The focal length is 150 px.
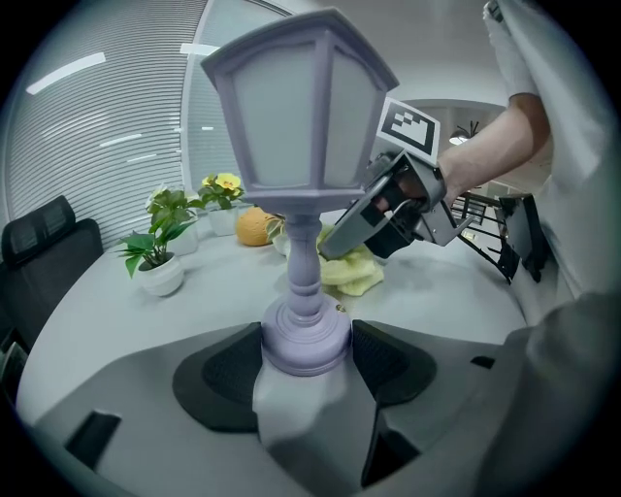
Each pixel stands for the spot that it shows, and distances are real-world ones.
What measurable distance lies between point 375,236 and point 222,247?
29.2 centimetres

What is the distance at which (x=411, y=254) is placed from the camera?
0.787 feet

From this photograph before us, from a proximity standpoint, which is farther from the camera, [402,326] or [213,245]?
[213,245]

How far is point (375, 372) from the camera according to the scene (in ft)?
0.205

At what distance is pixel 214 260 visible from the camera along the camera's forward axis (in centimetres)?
23.1

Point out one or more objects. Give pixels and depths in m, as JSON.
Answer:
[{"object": "lamp", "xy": [298, 117], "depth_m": 0.033}]

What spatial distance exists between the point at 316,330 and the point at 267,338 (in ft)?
0.148

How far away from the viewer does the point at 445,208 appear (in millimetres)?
123

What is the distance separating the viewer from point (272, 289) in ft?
0.546

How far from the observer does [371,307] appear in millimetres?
139

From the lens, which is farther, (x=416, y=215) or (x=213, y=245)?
(x=213, y=245)

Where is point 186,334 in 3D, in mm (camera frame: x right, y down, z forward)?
(-117, 80, 101)

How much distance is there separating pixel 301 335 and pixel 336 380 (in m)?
0.040

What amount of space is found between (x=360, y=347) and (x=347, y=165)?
0.097 meters

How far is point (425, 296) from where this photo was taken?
14.4cm

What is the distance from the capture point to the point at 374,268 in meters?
0.153

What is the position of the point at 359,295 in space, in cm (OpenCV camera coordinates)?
(5.3, 5.0, 15.2)

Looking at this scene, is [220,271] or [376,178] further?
[220,271]
